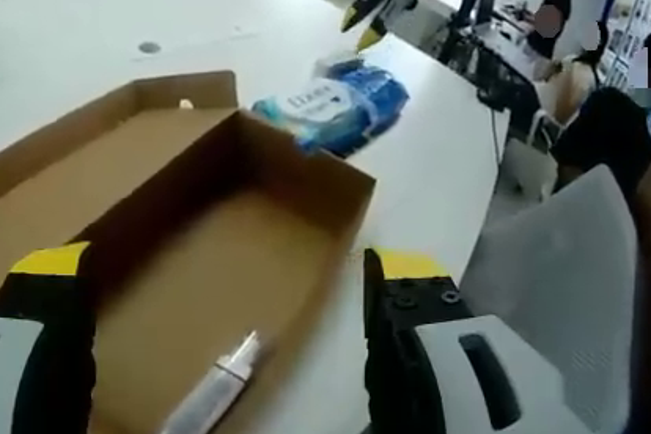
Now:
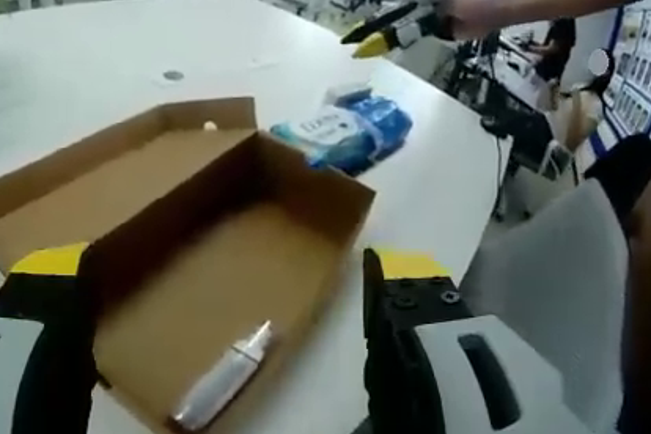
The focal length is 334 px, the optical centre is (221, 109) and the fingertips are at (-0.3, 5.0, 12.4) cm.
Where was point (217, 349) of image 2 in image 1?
[200, 362]
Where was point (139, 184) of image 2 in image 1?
[114, 172]
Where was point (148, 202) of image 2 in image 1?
[125, 192]
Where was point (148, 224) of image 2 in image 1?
[127, 217]
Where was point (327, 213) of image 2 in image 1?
[322, 202]
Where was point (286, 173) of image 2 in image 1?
[274, 157]
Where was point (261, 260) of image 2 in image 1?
[248, 256]
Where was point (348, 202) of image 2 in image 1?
[345, 190]
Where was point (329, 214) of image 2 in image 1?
[324, 204]
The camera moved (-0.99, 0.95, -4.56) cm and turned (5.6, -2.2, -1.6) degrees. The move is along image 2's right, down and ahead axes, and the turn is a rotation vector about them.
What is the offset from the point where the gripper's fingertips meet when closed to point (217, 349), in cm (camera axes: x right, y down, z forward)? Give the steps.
Same point in image 1: (200, 362)
Lens distortion: too large to triangulate
Depth by eye ≈ 23.4 cm
Right of the camera ≈ -0.4 cm
Down from the camera ≈ 20.8 cm
From the fingertips = (right, down, depth) - fingertips = (-0.4, 20.8, 23.4) - (-0.3, 5.0, 12.4) = (-0.1, 15.8, 11.0) cm
Between the fingers? no
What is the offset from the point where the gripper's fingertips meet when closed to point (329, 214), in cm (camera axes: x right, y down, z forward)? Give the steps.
Same point in image 1: (324, 204)
Lens distortion: too large to triangulate
Depth by eye ≈ 35.2 cm
Right of the camera ≈ 12.2 cm
Down from the camera ≈ 11.9 cm
From the fingertips = (right, down, depth) - fingertips = (12.2, 11.9, 35.2) - (-0.3, 5.0, 12.4) = (12.5, 6.9, 22.8) cm
Between the fingers? no
